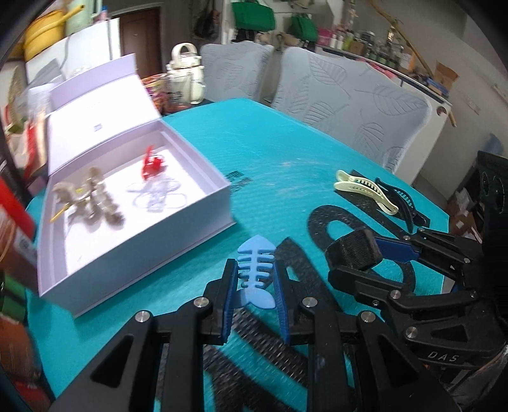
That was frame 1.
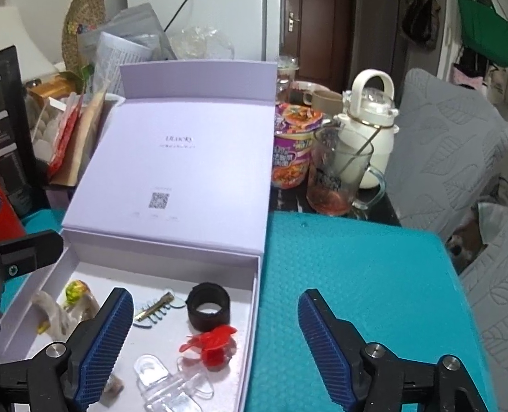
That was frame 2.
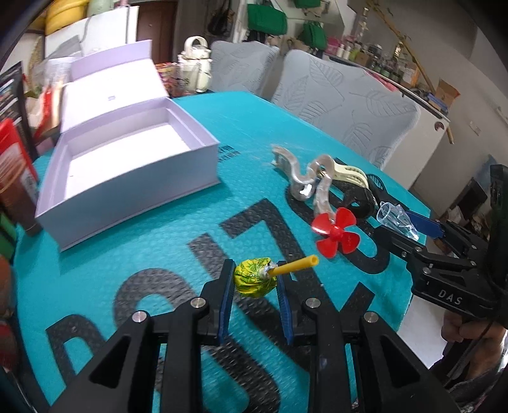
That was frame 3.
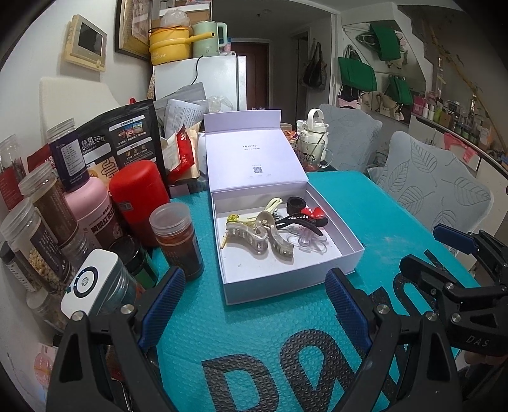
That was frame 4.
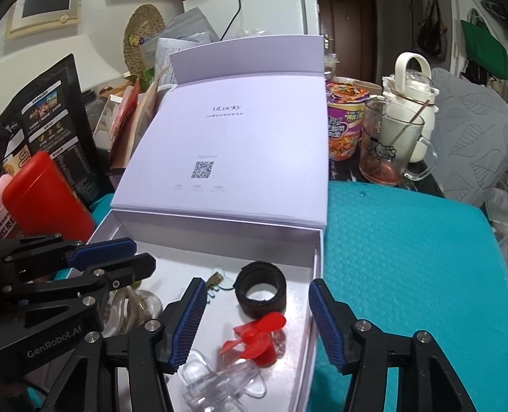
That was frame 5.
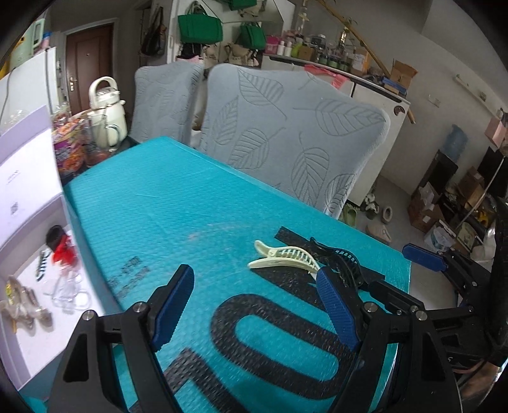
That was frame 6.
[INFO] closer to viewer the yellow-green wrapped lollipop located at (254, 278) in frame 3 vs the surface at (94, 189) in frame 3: The yellow-green wrapped lollipop located at (254, 278) in frame 3
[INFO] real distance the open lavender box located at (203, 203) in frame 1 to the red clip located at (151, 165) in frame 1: 0.15 m
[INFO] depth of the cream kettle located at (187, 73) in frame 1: 0.39 m
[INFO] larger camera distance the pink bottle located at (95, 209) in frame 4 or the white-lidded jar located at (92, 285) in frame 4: The pink bottle
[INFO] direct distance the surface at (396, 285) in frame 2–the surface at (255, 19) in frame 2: 0.84 m
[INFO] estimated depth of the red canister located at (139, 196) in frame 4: 0.28 m
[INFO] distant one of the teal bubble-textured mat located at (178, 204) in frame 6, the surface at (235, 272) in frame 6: The teal bubble-textured mat located at (178, 204) in frame 6
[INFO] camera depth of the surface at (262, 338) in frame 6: 0.17 m
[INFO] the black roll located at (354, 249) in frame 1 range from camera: 0.12 m
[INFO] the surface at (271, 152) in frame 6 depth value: 0.42 m
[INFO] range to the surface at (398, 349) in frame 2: 0.23 m
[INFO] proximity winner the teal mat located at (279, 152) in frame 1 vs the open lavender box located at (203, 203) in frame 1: The open lavender box
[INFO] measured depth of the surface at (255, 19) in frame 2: 0.76 m
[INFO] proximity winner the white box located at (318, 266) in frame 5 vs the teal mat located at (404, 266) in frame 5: The white box
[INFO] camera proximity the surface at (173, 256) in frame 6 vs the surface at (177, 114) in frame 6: The surface at (173, 256) in frame 6
